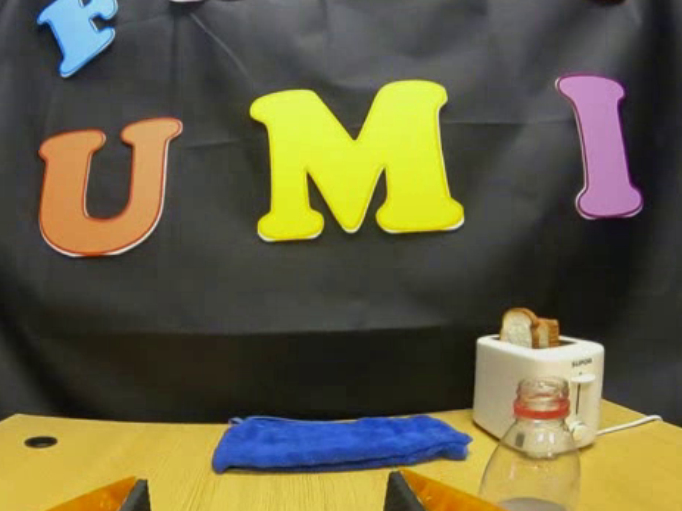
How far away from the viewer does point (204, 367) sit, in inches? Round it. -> 30 in
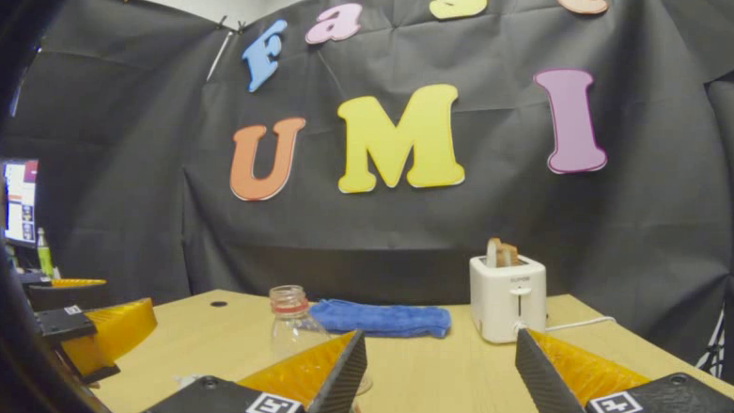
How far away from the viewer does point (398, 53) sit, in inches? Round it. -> 30 in
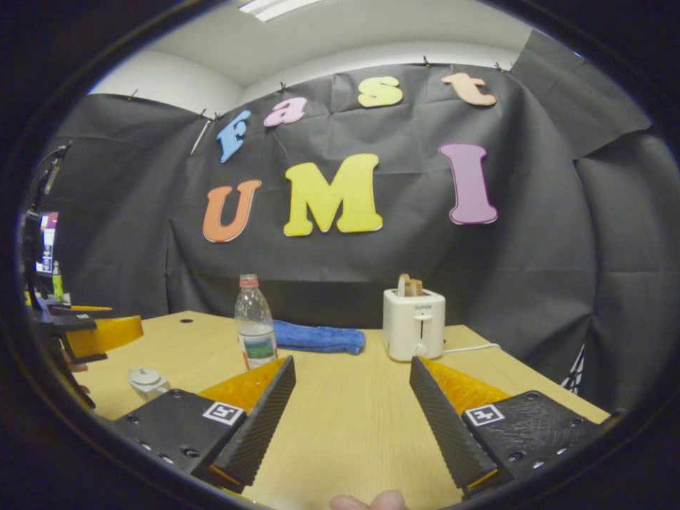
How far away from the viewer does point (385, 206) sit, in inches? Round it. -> 24 in
